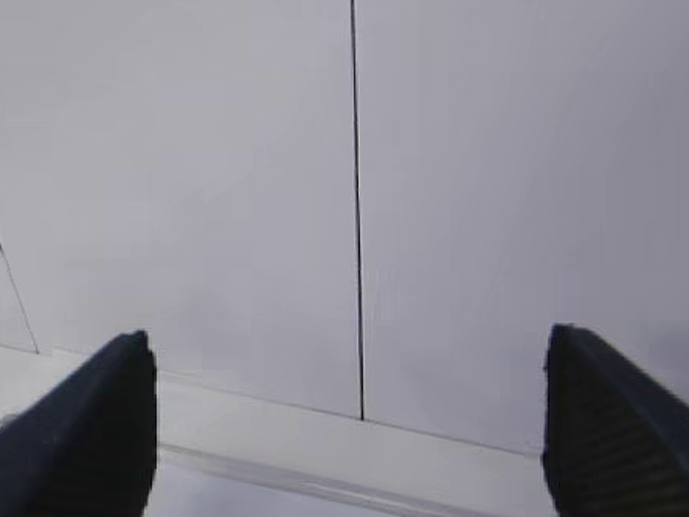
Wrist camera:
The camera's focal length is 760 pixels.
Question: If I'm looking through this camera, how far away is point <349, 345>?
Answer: 77.6 cm

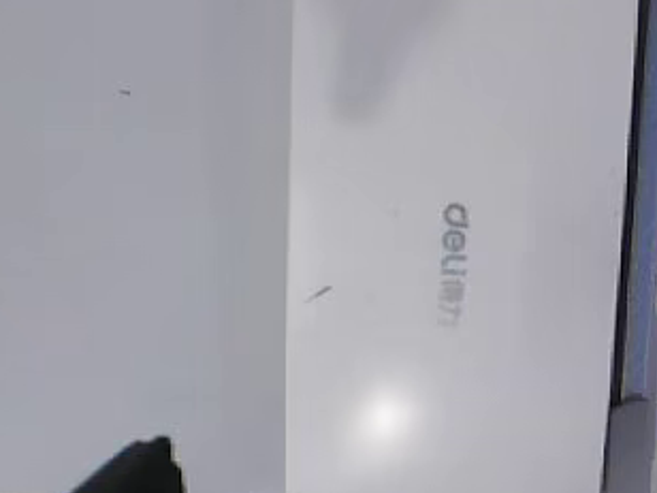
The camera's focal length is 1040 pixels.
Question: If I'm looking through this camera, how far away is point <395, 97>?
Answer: 18.8 cm

